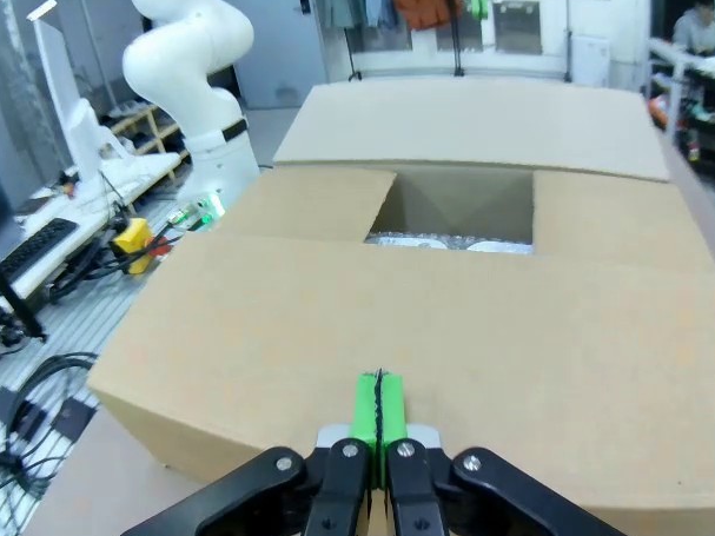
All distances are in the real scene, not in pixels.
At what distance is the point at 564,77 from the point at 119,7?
151.41 inches

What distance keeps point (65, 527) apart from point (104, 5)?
148.37 inches

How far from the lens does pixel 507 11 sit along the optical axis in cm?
300.1

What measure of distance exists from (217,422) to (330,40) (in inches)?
155.33

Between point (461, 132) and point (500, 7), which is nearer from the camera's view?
point (461, 132)

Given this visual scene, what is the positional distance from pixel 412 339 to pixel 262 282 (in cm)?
8.6

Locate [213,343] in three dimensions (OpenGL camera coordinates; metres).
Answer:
(-0.068, -0.035, -0.192)

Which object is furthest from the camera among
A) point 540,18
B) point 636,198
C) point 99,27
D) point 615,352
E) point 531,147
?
point 540,18

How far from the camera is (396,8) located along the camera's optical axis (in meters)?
3.18

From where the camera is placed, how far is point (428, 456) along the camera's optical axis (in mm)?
96

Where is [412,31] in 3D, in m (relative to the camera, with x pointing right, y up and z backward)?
(0.486, 2.091, -3.349)

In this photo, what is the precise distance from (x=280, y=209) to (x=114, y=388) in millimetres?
177

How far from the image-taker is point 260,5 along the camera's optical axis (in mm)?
3055

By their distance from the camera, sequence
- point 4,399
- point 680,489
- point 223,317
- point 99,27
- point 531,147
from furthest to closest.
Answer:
point 99,27 > point 4,399 > point 531,147 > point 223,317 > point 680,489

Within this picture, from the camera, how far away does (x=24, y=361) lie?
58.3 cm

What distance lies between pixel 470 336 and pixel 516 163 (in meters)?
0.19

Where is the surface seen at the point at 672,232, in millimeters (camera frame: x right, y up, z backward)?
(202, 24, -221)

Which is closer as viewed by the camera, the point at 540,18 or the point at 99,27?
the point at 99,27

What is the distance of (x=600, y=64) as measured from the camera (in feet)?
9.19

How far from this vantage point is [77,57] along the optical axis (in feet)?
8.18

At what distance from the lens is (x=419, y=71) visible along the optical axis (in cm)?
358.5

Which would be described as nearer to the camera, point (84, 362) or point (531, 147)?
point (531, 147)

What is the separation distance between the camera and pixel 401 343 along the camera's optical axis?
0.17m
